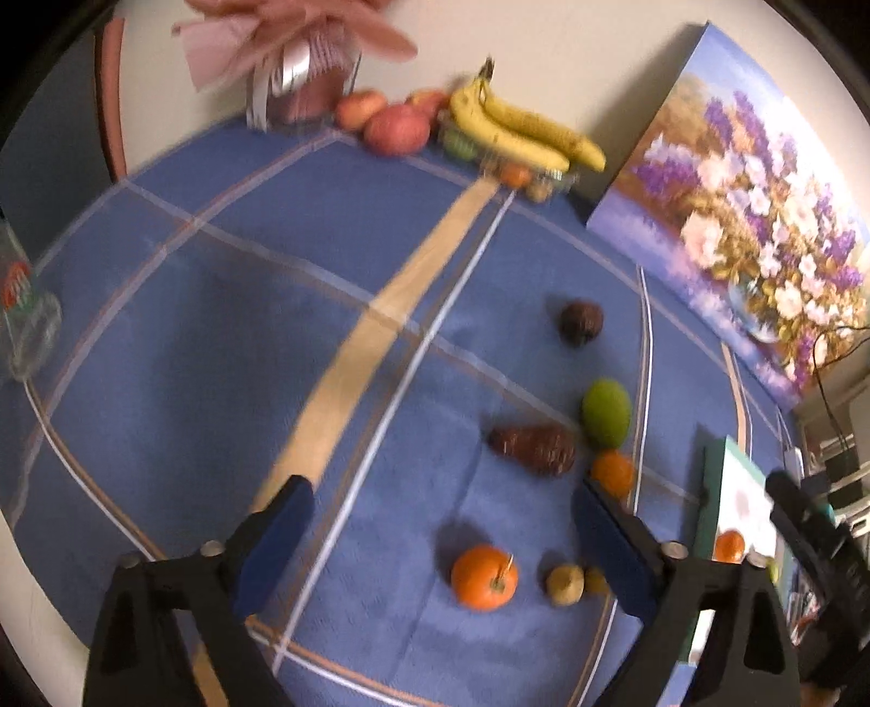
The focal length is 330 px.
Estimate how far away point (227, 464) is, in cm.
14.9
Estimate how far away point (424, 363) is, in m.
0.211
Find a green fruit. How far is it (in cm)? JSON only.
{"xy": [605, 411], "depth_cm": 20.7}
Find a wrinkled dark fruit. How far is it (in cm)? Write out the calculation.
Position in the image: (545, 450)
Endpoints: (530, 427), (532, 471)
Span in the image = √((532 - 530)² + (471 - 427)²) = 44 px
Physical span ≈ 2.6 cm
Distance = focal length · physical span / span in the image = 330 · 2.6 / 44 = 19.5 cm
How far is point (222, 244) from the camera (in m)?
0.205
